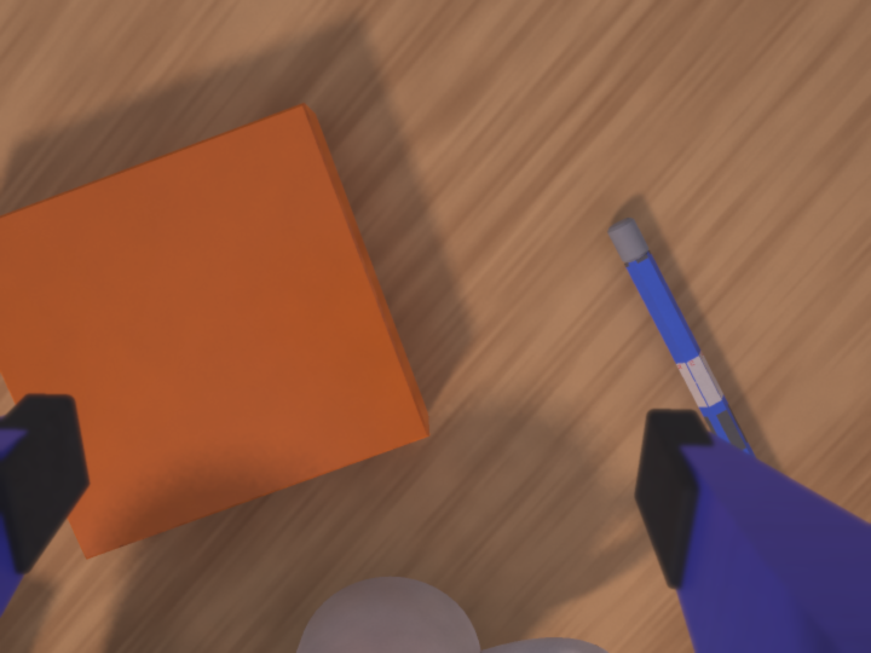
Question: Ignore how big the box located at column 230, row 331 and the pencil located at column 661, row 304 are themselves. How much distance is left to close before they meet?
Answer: 0.08 m.

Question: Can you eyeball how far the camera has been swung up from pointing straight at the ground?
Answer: 9 deg.

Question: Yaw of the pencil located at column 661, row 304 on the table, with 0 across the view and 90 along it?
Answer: 61 deg.

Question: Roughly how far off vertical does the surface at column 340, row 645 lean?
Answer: 3 deg.

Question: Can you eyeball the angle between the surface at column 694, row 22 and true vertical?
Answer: 90 deg.

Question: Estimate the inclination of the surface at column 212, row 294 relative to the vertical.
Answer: 90 deg.

